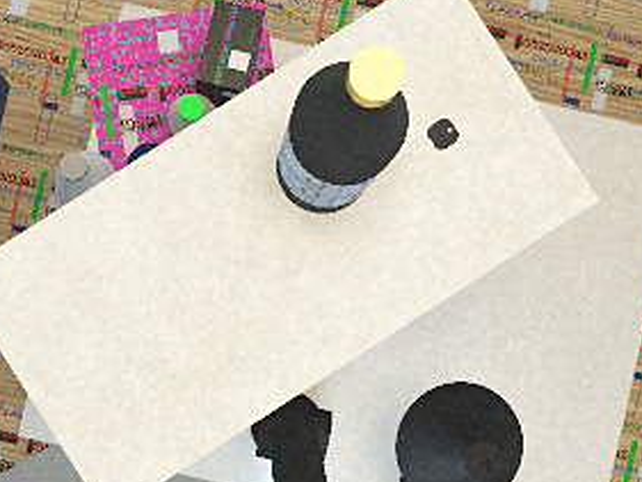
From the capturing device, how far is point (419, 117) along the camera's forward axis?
35.65 inches

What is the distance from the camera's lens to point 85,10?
2.324 metres

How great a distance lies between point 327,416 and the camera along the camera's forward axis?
51.12 inches

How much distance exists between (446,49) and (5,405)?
1600 millimetres

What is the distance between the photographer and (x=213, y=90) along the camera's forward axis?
135.3 centimetres

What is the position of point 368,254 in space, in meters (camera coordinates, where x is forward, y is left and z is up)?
(0.890, -0.039, -0.011)

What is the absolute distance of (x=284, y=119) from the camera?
2.935ft

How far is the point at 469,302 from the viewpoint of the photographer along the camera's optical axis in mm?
1503

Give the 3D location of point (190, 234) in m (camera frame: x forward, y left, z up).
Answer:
(0.878, 0.106, 0.006)

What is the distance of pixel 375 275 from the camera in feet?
2.916

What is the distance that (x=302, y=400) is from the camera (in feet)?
4.699

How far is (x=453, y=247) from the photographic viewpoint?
89.7 cm

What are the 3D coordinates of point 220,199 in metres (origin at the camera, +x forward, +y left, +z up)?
(0.883, 0.082, 0.034)
